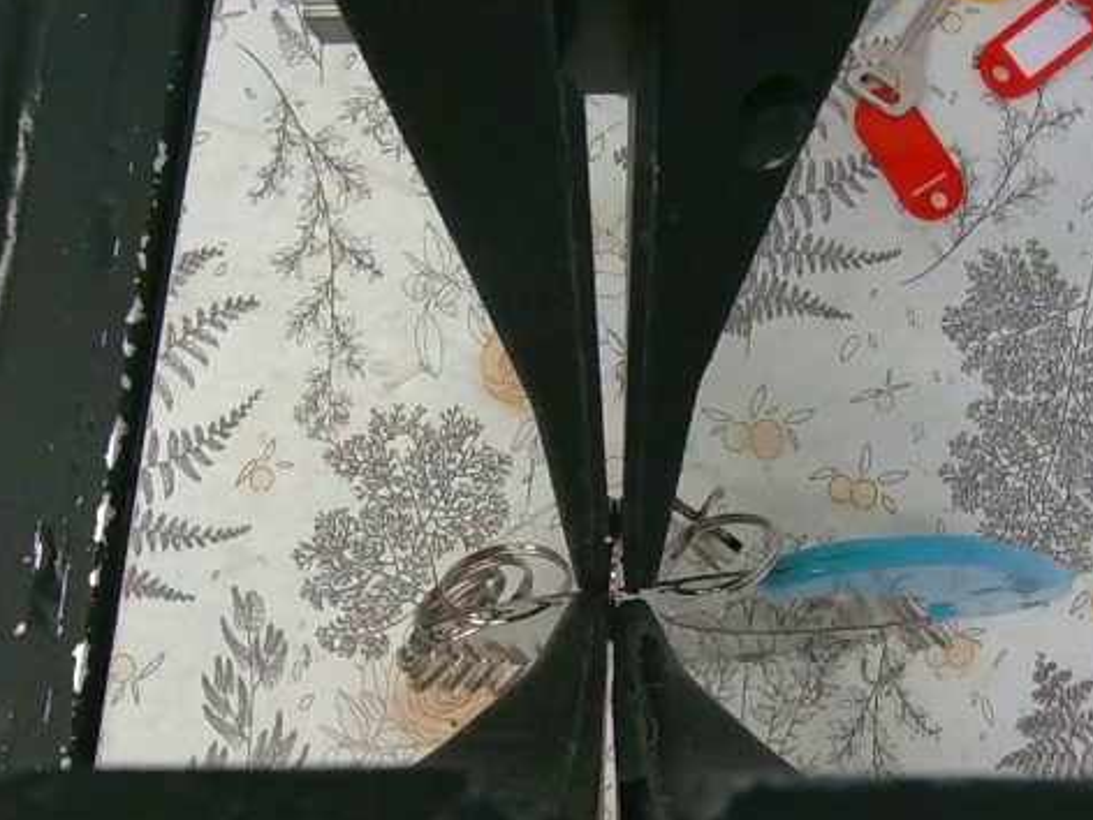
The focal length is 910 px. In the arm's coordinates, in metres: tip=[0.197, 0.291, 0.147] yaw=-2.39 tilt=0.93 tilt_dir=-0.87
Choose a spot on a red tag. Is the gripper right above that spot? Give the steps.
Red tag: at (1068, 19)
Spot straight below the gripper: (588, 588)
Gap right in the picture ≈ 0.162 m
Gap up in the picture ≈ 0.191 m
Picture right, in the arm's axes = (cos(yaw), sin(yaw)) = (cos(-2.39), sin(-2.39)) = (-0.731, -0.683)
Picture up, in the arm's axes = (-sin(yaw), cos(yaw)) = (0.683, -0.731)
Move = gap right * picture right + gap up * picture up = 0.162 * (-0.731, -0.683) + 0.191 * (0.683, -0.731) = (0.012, -0.250) m
New position = tip + move = (0.197, 0.291) + (0.012, -0.250) = (0.209, 0.041) m
Distance to move = sqrt(0.012^2 + (-0.250)^2) = 0.250 m
Lined up (within 0.02 m)? 0.250 >= 0.02, so no
